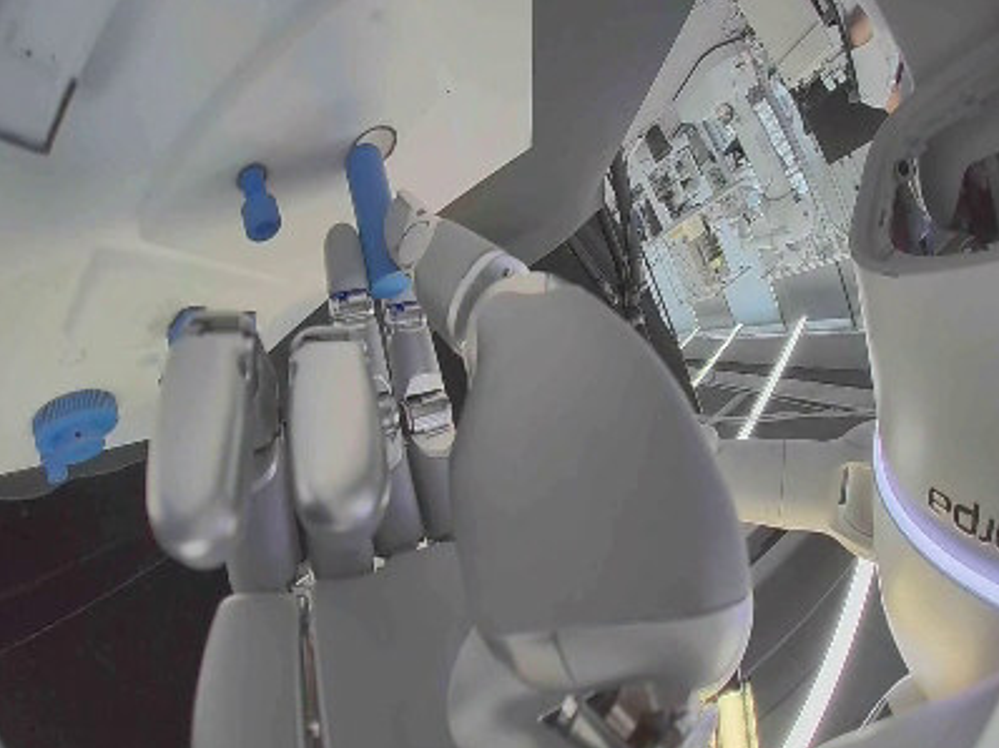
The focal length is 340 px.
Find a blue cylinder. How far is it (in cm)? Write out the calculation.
Location: (365, 164)
Edges: (360, 141), (391, 296)
Size in the image = √((391 − 360)² + (296 − 141)²) = 158 px
True size ≈ 5.5 cm
Depth = focal length × true size / size in the image = 340 × 5.5 / 158 = 11.8 cm
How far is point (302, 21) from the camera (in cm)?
7.1
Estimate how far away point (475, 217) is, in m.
0.283
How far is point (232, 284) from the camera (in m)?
0.142
